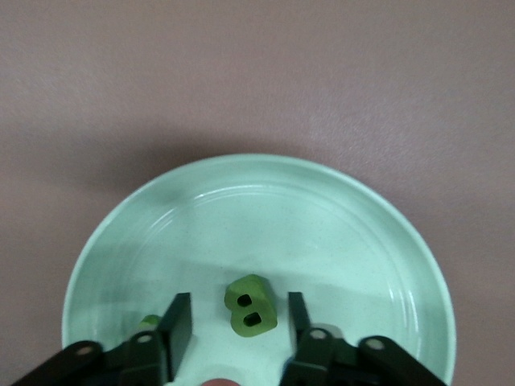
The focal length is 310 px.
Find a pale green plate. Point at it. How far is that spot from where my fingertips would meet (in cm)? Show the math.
Where the fingertips would meet: pixel (238, 307), depth ≈ 16.4 cm
Pale green plate: pixel (286, 220), depth ≈ 16.8 cm
Forward = object depth - fingertip depth = 16.8 - 16.4 = 0.4 cm
Right of the fingertips ≈ 2.6 cm
Down from the fingertips ≈ -4.5 cm
Straight-line distance = sqrt(forward^2 + right^2 + down^2) = sqrt(0.4^2 + 2.6^2 + (-4.5)^2) = 5.2 cm
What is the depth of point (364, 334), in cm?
17.4
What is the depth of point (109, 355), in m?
0.112
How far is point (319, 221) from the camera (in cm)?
16.7
